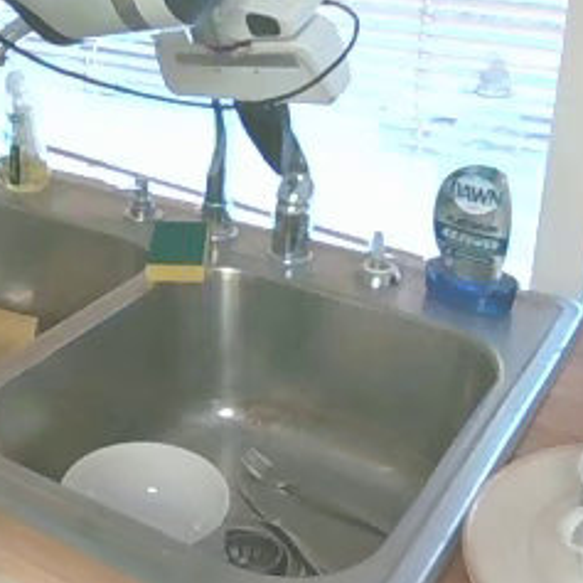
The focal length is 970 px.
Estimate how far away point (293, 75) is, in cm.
85.8
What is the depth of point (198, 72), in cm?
92.9
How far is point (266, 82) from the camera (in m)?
0.884
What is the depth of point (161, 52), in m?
0.941
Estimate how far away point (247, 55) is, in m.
0.879
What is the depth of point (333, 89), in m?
0.842
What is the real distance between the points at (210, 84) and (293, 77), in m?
0.101
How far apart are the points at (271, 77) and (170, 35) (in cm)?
11.1
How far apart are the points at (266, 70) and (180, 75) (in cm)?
10.7
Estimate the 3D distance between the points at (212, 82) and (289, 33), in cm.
13.3
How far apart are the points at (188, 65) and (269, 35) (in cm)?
12.8
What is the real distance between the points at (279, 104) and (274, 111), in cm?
1.0
